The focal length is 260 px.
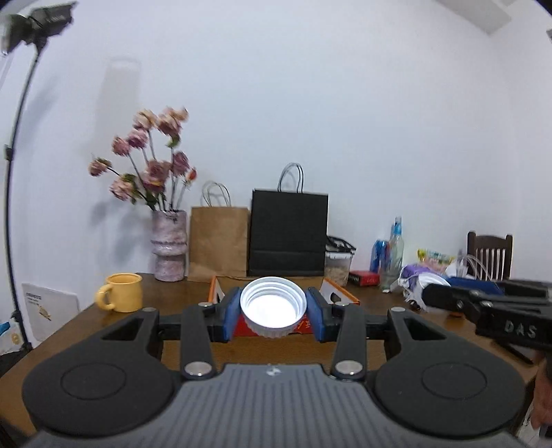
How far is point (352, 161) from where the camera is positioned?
3.155ft

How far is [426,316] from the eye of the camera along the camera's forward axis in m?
0.608

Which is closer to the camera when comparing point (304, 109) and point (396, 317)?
point (396, 317)

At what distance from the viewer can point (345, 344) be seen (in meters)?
0.072

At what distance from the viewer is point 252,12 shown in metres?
0.852

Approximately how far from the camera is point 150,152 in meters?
0.867

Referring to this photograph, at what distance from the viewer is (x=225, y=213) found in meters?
0.874

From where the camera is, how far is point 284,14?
34.17 inches

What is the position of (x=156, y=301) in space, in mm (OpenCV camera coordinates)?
(-327, 195, 639)

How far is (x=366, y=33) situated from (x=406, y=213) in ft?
2.924

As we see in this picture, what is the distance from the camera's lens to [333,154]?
95.1 centimetres

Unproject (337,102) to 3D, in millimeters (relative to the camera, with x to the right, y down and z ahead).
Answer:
(253, -517, 934)

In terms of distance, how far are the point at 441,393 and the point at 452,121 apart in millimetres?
1431

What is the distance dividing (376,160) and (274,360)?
2.841 feet

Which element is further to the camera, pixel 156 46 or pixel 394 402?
pixel 156 46

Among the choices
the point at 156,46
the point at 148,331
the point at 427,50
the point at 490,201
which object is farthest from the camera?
the point at 490,201

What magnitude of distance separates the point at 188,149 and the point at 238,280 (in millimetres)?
523
